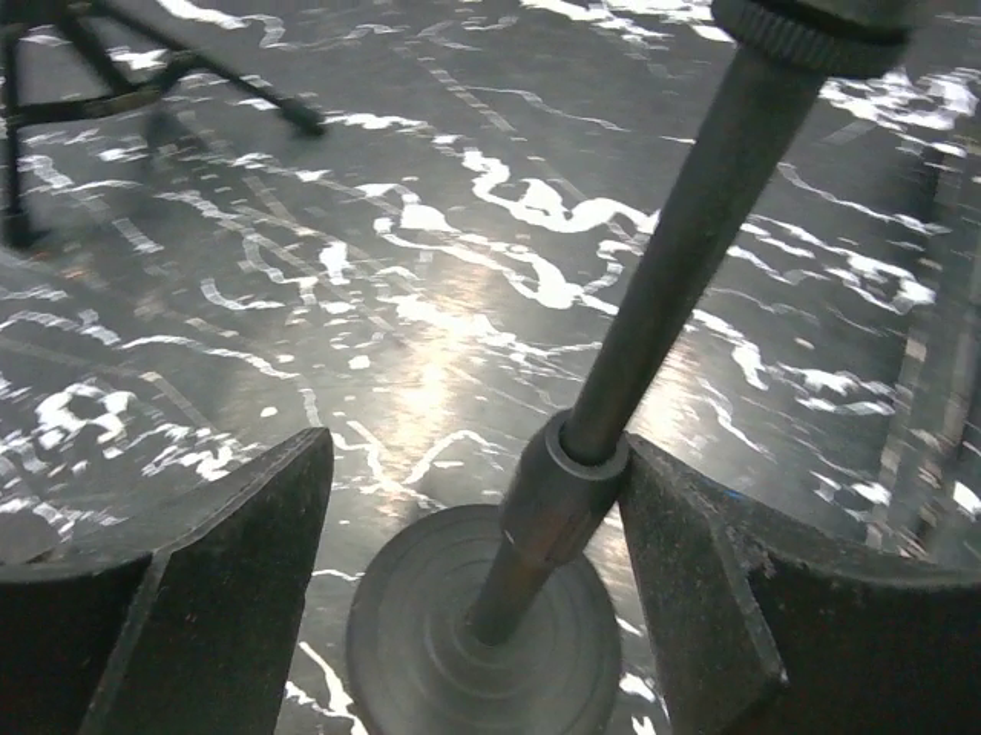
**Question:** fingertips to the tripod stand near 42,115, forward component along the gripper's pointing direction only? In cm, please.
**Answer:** 18.1

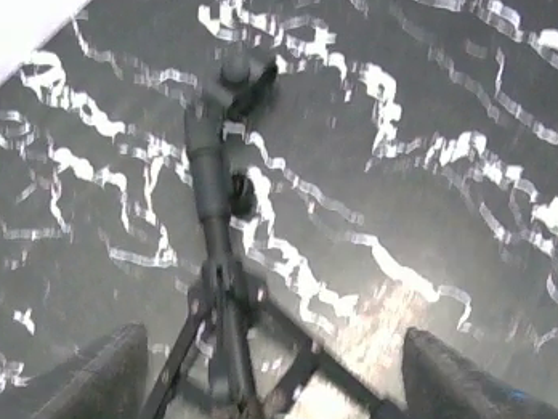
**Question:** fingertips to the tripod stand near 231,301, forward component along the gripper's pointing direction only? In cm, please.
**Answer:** 10.9

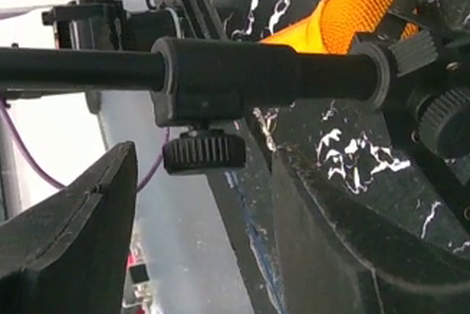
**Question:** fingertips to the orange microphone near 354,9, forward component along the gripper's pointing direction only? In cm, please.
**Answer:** 12.7

